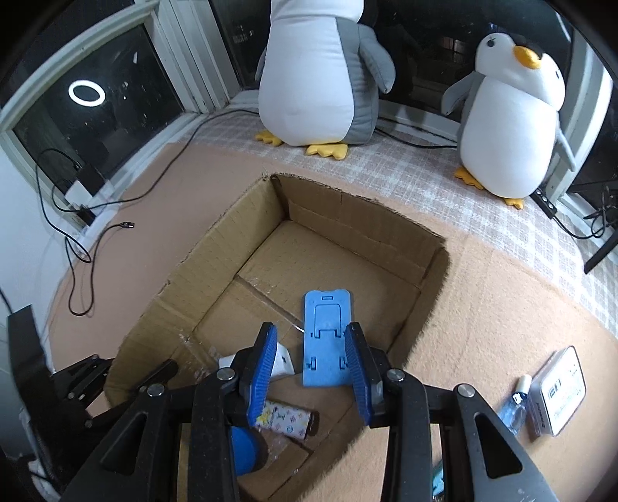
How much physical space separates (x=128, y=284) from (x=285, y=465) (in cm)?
28.9

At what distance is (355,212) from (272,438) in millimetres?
191

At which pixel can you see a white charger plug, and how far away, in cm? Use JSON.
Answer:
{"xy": [284, 361], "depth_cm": 15.4}

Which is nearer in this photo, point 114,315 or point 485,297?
point 485,297

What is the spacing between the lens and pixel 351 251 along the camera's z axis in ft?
0.710

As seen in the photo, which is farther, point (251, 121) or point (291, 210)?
point (251, 121)

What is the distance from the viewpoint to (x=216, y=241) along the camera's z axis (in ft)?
0.627

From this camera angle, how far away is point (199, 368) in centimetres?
18.7

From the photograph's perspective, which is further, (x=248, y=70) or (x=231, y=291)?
(x=248, y=70)

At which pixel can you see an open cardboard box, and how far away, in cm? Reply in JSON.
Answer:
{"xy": [386, 228], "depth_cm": 17.2}

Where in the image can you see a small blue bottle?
[515,409]

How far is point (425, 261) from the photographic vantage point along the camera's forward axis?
16.6 centimetres

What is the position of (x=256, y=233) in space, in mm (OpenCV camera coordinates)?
(-53, -33, 225)

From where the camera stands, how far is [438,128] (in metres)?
0.282

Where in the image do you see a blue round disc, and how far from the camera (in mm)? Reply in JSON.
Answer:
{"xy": [241, 451], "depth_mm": 135}

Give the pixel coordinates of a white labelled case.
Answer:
(560,390)

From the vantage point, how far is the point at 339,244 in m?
0.221

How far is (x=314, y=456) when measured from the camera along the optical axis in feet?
0.449

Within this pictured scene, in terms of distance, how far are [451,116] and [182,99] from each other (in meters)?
0.592

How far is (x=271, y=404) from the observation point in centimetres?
15.7

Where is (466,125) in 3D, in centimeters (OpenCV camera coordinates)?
(18.0, -16.5, 19.4)

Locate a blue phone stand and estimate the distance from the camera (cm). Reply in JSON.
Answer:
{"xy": [326, 340], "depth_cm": 17.6}

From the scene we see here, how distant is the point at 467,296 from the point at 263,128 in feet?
1.329
